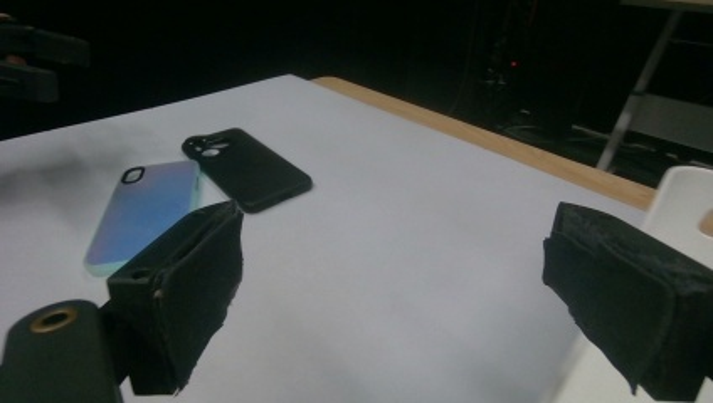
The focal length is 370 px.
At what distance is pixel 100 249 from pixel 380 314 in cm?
22.0

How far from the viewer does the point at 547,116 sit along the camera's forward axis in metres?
1.741

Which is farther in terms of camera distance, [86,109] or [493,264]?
[86,109]

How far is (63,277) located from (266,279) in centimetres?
15.1

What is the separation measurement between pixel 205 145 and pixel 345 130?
0.577ft

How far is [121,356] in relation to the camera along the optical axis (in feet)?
0.207

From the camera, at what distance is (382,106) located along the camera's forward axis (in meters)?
0.607

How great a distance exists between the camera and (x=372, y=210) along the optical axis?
1.134ft

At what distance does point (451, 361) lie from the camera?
0.731 ft

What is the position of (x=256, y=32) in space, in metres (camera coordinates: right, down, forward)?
(-0.364, -0.618, 1.338)

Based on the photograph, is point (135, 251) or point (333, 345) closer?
point (333, 345)

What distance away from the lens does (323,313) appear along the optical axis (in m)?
0.249

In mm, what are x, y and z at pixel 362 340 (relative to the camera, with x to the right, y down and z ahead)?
(4, 89, 234)

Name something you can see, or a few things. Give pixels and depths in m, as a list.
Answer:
- translucent iridescent phone case [143,214]: 0.315 m
- black phone case [246,168]: 0.382 m
- long white tray [685,197]: 0.234 m

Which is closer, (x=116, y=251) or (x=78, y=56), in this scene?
(x=116, y=251)

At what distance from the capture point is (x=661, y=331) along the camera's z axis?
61 millimetres

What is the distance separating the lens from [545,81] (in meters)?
1.741

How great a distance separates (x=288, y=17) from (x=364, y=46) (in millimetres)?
383
